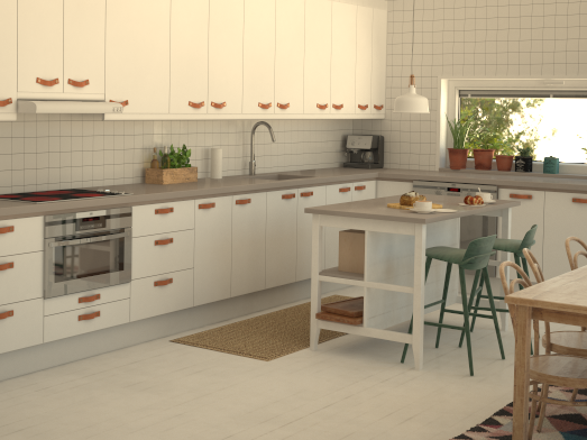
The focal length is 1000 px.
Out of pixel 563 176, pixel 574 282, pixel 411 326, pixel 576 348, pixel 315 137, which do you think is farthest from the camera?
pixel 315 137

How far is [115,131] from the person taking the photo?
6.49 metres

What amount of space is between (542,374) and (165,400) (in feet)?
6.18

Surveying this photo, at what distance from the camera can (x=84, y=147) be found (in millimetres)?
6270

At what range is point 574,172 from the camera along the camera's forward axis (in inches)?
321

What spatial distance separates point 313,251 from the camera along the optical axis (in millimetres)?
6027

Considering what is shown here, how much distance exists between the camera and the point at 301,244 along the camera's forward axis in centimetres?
747

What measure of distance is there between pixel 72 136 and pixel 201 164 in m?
1.32

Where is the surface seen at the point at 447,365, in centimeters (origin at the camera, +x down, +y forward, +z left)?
(83, 585, -88)

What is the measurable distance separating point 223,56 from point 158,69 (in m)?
0.69

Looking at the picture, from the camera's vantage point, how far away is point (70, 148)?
20.2 ft

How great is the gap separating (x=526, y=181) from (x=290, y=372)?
9.62ft

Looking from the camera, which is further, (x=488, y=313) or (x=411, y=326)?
(x=488, y=313)

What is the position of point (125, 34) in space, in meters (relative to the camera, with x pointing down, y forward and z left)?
(-1.14, 6.02, 1.03)

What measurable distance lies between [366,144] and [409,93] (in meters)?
2.52

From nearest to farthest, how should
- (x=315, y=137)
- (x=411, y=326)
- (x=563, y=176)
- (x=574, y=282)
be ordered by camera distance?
(x=574, y=282) < (x=411, y=326) < (x=563, y=176) < (x=315, y=137)

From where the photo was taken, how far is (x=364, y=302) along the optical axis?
19.3ft

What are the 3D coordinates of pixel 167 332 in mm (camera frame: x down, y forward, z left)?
(714, 6340, 799)

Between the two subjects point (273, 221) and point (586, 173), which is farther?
point (586, 173)

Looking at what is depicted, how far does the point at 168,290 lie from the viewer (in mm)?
6225

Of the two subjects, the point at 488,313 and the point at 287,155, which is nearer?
the point at 488,313

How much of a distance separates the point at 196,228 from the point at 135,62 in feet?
3.73

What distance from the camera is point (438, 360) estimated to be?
19.5ft
